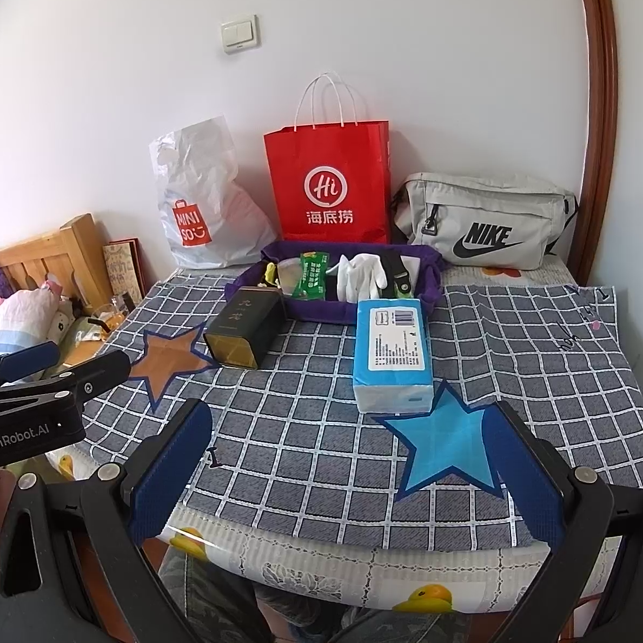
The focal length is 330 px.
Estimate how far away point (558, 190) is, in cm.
54.9
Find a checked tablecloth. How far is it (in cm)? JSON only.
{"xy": [530, 351], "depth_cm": 42.8}
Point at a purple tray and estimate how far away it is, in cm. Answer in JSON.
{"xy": [319, 313], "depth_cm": 51.8}
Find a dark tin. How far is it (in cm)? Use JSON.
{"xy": [246, 332], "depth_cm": 42.7}
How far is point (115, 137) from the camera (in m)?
0.70
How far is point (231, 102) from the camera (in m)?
0.64
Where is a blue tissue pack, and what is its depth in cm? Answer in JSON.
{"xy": [393, 356], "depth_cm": 38.0}
